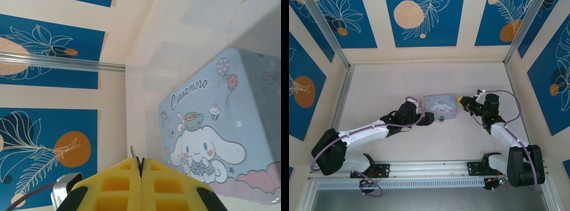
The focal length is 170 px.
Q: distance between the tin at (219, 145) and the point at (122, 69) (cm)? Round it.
84
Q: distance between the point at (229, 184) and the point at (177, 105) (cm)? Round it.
12
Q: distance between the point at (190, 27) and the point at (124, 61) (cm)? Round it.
59
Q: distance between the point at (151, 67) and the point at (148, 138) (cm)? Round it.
22
